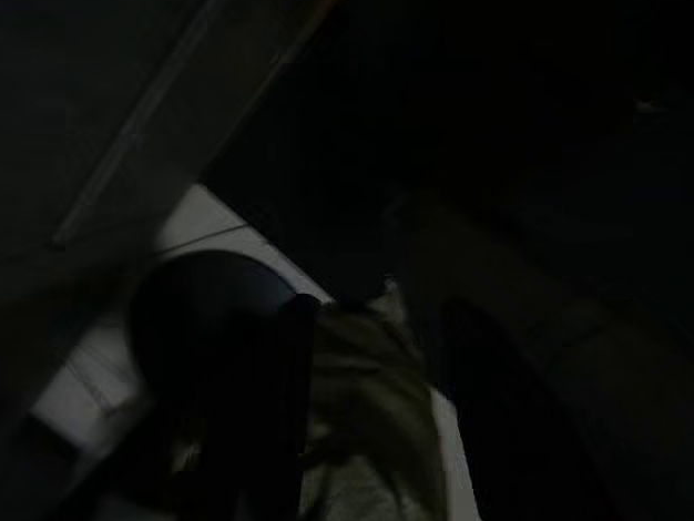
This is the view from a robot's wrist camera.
The depth at pixel x=88, y=386 is 78.8 centimetres.
In this photo, of pixel x=264, y=83 and pixel x=232, y=238, the more distant one is pixel x=232, y=238.
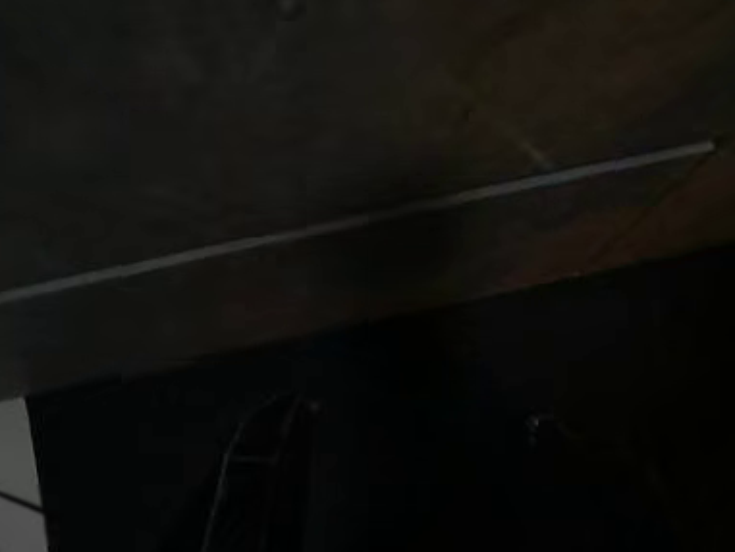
The depth at pixel x=560, y=338 is 65.2 centimetres.
In this photo, of pixel x=76, y=87 and pixel x=498, y=161, the more distant one is pixel x=498, y=161.
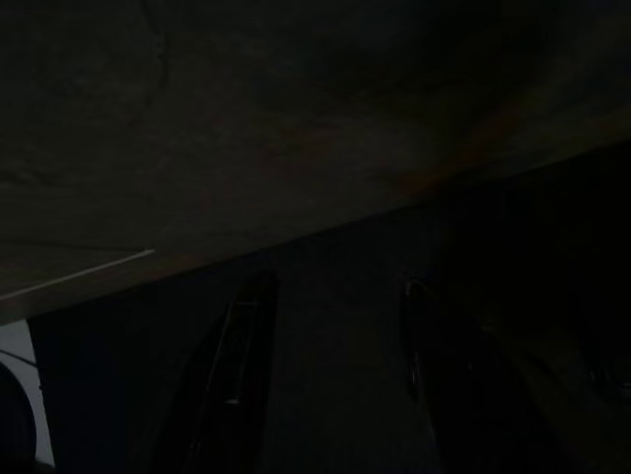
The depth at pixel x=48, y=77 is 9.0 centimetres.
In this photo, of pixel x=69, y=189 and pixel x=233, y=75, the more distant one is pixel x=69, y=189.
